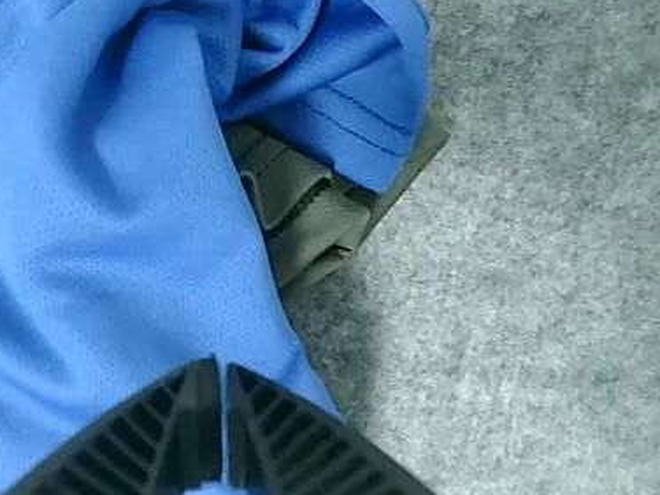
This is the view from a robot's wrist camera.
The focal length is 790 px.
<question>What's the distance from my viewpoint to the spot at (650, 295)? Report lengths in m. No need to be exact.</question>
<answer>0.24</answer>
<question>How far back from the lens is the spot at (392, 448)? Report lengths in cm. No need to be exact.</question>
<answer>25</answer>
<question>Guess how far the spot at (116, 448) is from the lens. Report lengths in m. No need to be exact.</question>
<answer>0.10</answer>
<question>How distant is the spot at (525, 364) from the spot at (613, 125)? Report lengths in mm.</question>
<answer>74</answer>
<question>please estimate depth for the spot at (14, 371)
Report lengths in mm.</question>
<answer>174</answer>
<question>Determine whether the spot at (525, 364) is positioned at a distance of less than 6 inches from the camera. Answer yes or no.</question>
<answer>No.</answer>
